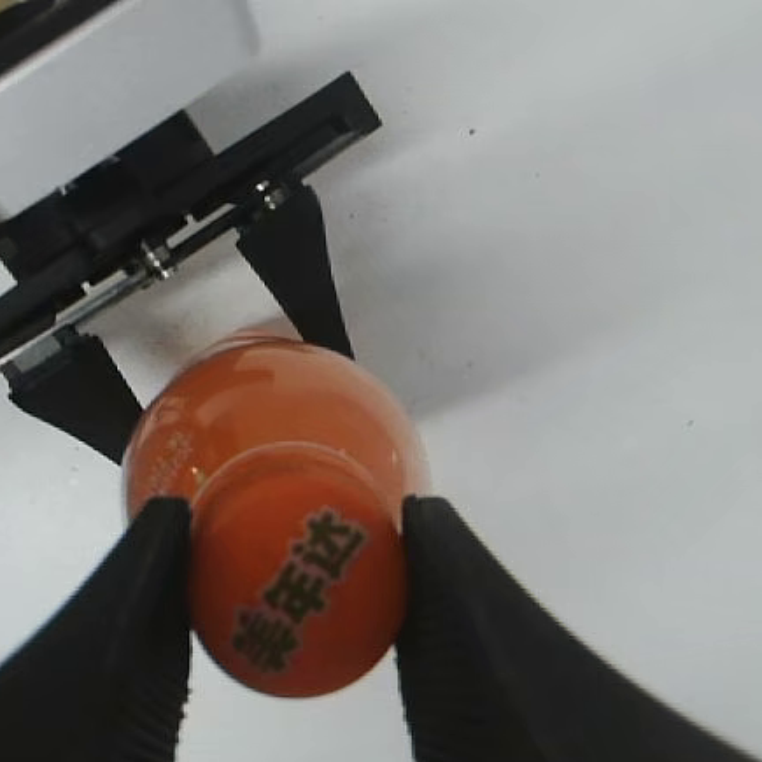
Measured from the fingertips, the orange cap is 19 mm away.
